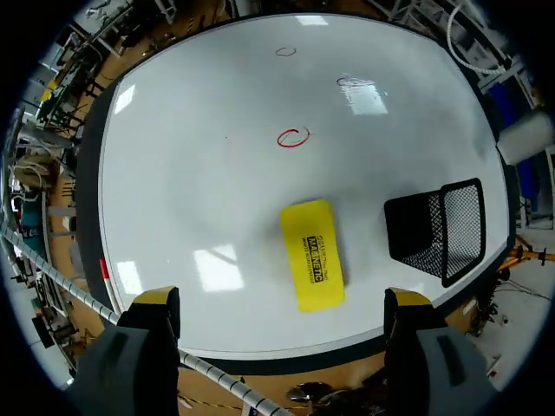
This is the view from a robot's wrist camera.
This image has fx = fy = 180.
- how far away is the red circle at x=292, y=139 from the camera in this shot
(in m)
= 0.196
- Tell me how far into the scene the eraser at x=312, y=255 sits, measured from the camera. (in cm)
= 16.7
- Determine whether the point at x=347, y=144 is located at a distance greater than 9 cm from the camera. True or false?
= True.
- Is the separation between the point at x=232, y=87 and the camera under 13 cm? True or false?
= False.
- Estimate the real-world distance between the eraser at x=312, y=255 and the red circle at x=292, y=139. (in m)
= 0.128
